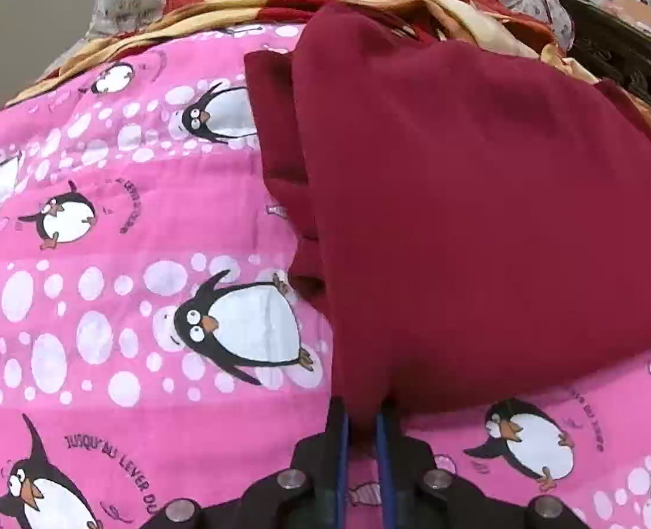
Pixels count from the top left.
Depth reading at the surface at (x=269, y=57)?
=> about 168 millimeters
Where along the depth axis is the surface at (x=498, y=122), counting from the camera?
=> about 189 millimeters
How far does the camera sit from the surface at (x=332, y=152)?
=> about 144 millimeters
Would the surface at (x=145, y=116) be more than 100 millimeters from the camera in this shot?
=> yes
Depth of the surface at (x=64, y=221) minus depth of the surface at (x=471, y=385)?
=> about 26 millimeters
